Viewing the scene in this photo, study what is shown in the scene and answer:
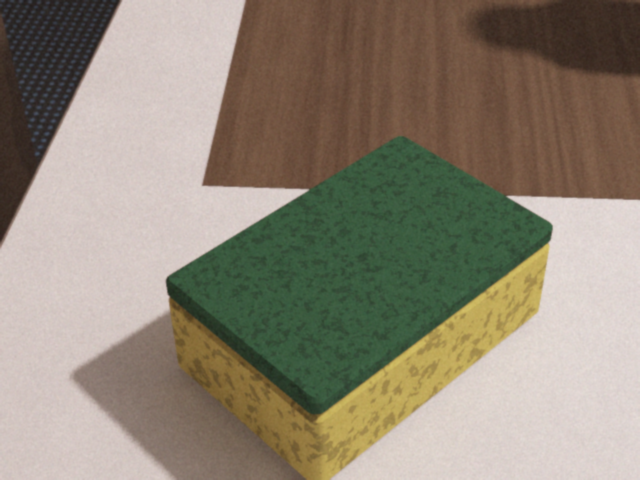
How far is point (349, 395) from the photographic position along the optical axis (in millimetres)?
257

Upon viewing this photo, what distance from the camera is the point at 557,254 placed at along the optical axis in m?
0.332

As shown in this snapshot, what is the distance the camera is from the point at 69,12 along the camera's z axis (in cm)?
226.9

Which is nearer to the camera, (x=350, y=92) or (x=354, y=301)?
(x=354, y=301)

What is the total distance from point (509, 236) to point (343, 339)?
5.7cm

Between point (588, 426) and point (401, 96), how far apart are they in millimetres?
156

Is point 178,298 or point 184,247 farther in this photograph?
point 184,247

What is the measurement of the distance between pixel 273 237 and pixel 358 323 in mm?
38

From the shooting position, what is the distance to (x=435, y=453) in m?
0.278

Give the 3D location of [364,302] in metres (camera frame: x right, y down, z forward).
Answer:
(0.011, 0.016, 0.270)

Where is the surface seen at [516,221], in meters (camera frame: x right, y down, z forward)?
(0.053, -0.005, 0.292)

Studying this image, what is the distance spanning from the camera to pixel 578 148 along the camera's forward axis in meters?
0.371

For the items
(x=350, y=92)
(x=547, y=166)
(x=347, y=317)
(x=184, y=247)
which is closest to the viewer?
(x=347, y=317)

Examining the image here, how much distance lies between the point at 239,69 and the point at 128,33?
0.053 meters

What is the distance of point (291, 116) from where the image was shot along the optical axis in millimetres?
387

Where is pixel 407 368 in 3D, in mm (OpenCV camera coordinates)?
(22, 32, 270)

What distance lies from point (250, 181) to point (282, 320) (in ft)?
0.338

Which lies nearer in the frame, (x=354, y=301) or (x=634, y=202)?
(x=354, y=301)

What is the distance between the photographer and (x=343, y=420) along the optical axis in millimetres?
260

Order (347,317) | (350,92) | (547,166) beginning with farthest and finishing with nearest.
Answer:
(350,92) > (547,166) > (347,317)

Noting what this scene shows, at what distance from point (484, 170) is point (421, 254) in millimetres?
89

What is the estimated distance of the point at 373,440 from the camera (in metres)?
0.277

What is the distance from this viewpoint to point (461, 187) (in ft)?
0.994
